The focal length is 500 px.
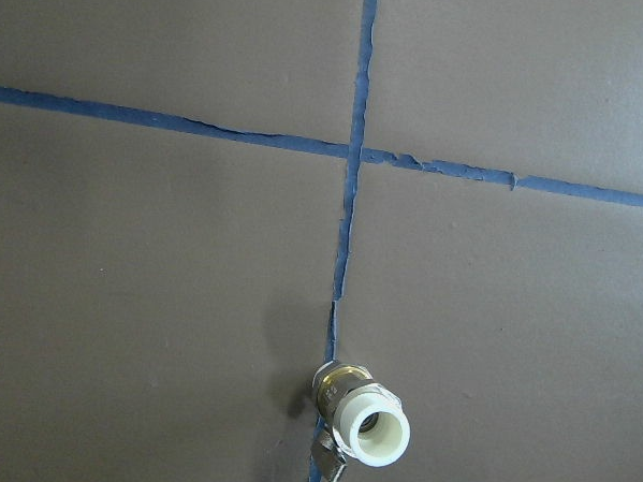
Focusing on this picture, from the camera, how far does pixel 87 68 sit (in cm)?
31.9

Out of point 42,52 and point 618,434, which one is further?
point 618,434

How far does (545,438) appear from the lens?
0.380 m

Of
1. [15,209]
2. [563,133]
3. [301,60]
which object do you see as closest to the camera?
[15,209]

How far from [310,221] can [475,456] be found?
8.40 inches

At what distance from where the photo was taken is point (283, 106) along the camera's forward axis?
13.52 inches

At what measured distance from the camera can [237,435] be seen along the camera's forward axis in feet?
1.096

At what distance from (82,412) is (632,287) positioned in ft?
1.365

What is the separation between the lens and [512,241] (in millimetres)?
377

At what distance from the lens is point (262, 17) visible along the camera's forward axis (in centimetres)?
34.1

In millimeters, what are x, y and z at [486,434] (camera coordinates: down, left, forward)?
(145, -124, 370)

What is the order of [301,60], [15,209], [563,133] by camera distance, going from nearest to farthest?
[15,209] → [301,60] → [563,133]

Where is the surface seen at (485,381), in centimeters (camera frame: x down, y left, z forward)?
(10.5, -12.3, 37.1)

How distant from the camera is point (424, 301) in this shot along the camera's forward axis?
36.2 centimetres

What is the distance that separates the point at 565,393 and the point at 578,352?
33mm

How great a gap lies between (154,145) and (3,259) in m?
0.114

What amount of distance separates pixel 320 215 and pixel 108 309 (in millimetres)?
150

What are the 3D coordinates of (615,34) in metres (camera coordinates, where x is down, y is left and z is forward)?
(-0.166, -0.237, 0.397)

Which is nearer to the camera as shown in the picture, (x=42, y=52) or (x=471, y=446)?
(x=42, y=52)

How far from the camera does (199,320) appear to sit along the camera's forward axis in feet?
1.084

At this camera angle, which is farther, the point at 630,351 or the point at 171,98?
the point at 630,351

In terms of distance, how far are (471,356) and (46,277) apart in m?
0.295

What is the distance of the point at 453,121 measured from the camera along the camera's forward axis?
368mm
